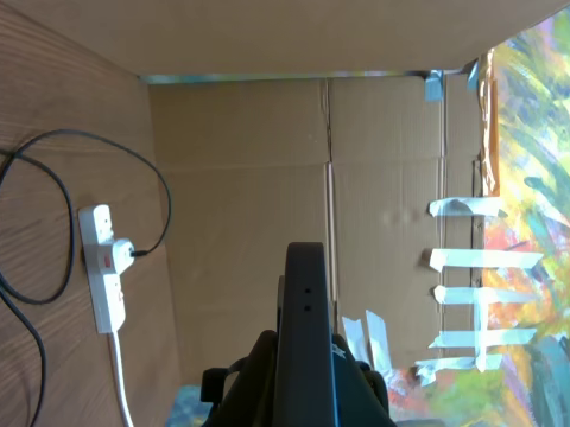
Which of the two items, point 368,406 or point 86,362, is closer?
point 368,406

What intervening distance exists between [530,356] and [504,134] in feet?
2.154

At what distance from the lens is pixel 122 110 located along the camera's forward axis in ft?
2.599

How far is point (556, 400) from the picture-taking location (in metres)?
1.112

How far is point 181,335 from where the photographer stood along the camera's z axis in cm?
106.3

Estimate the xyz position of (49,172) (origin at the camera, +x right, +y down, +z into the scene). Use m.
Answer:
(-0.312, -0.054, 0.529)

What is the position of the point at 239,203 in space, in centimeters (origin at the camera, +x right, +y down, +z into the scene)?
(-11.5, -2.5, 100.1)

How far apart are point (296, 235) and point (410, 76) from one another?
0.496m

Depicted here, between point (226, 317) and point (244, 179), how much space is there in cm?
37.6

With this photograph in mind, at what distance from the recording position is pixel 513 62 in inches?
37.23

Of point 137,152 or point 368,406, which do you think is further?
point 137,152

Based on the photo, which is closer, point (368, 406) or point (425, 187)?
point (368, 406)

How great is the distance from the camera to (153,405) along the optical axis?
85.0 centimetres

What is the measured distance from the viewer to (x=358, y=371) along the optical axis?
0.233 ft

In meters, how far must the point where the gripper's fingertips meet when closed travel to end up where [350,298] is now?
0.988

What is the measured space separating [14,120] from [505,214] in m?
1.070

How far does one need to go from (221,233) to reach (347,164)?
0.370 m

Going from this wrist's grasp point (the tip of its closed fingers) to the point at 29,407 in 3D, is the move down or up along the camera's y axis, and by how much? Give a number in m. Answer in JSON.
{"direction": "down", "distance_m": 0.191}

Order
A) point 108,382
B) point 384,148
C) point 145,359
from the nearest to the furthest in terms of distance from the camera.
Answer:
point 108,382 → point 145,359 → point 384,148

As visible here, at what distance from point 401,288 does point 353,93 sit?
53.8 centimetres

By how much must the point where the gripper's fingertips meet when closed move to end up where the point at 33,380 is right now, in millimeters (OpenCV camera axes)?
(-303, 165, 379)

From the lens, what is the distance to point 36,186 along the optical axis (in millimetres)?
503

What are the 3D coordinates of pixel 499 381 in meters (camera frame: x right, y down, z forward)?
(0.636, 0.499, 1.098)

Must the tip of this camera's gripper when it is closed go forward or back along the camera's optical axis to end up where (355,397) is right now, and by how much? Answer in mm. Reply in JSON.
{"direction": "back", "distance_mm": 33}

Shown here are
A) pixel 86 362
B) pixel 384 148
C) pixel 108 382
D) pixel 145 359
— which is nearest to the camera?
pixel 86 362

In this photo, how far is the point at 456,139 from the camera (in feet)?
3.199

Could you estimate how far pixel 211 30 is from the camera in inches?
23.35
